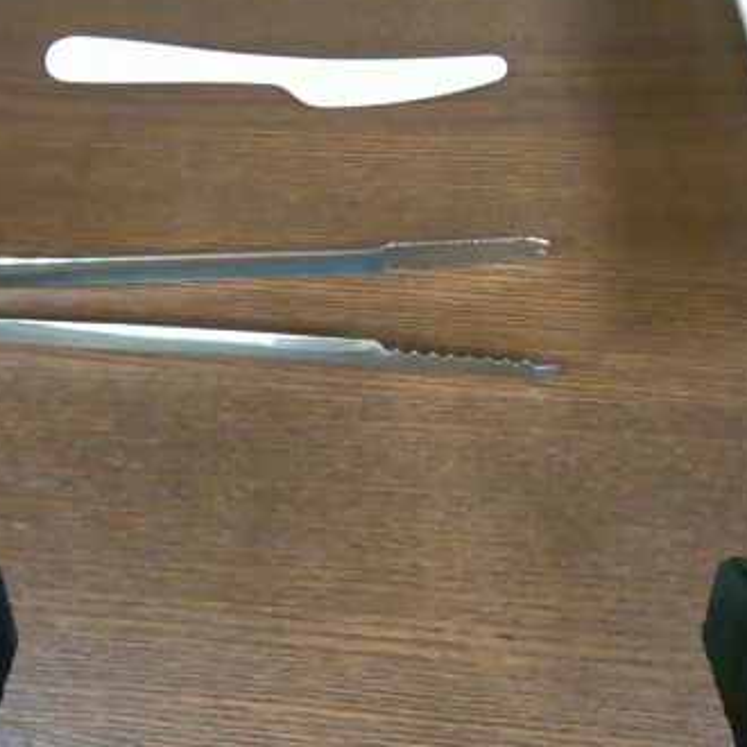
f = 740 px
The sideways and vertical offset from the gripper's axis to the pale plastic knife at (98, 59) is 10.4 centimetres left and 4.5 centimetres up.
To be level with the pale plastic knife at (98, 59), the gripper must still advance 23.4 centimetres.
